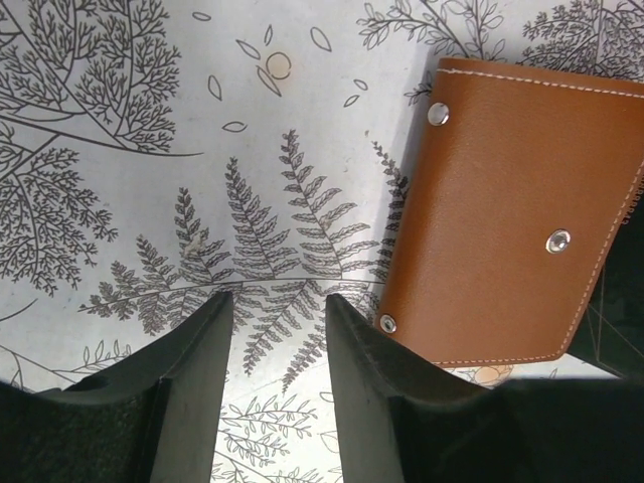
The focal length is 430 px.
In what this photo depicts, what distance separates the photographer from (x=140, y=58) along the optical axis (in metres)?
0.113

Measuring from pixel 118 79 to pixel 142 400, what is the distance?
0.303ft

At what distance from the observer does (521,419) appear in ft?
0.119

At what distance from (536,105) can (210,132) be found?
0.313ft

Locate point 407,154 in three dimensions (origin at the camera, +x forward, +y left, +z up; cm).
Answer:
(14.6, -2.8, 2.9)

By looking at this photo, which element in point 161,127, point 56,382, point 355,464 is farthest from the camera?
point 56,382

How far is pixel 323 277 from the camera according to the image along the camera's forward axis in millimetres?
156

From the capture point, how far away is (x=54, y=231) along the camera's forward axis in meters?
0.124

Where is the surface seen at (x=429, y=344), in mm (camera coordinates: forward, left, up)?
(157, -38, -37)

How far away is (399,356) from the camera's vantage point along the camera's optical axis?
0.299ft

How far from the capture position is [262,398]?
17.2cm

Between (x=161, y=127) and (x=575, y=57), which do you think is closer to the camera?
(x=161, y=127)

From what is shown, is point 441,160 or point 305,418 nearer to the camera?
point 441,160

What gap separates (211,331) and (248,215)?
0.046 meters

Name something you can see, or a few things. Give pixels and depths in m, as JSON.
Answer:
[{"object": "floral cloth", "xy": [58, 151], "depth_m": 0.116}, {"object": "card holder", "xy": [516, 206], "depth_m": 0.142}]

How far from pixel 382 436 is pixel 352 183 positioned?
0.300 ft

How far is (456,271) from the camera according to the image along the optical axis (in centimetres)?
14.8

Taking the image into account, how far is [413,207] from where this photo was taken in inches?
5.62
